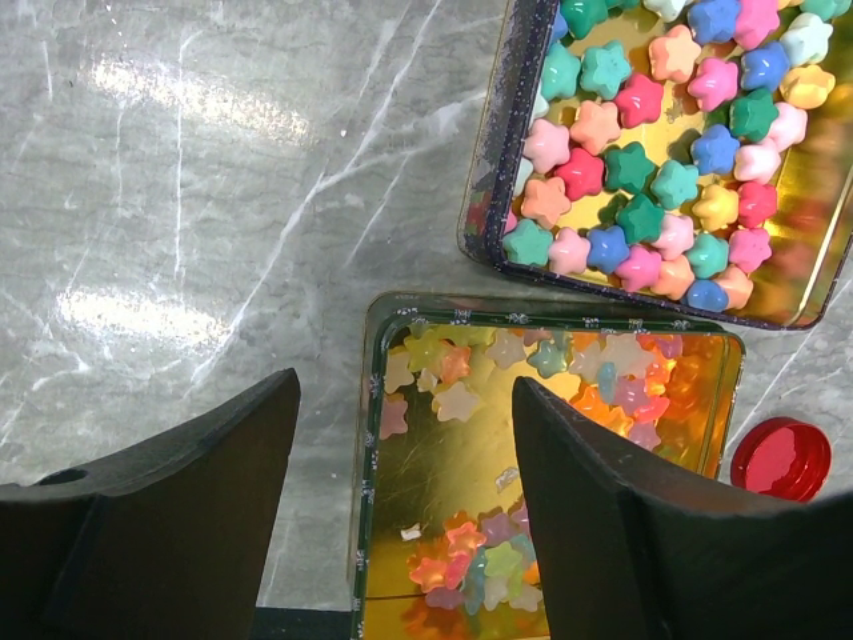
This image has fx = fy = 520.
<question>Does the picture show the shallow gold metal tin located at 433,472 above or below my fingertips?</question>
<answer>Below.</answer>
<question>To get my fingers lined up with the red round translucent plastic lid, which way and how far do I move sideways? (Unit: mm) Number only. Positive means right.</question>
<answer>+234</answer>
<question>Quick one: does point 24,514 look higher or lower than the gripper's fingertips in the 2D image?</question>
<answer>Lower.</answer>
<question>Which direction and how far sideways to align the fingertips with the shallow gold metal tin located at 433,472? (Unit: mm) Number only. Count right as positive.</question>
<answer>+10</answer>
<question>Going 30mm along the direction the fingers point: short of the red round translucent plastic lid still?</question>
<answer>Yes.</answer>
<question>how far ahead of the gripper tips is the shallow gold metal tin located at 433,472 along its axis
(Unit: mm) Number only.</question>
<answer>31</answer>
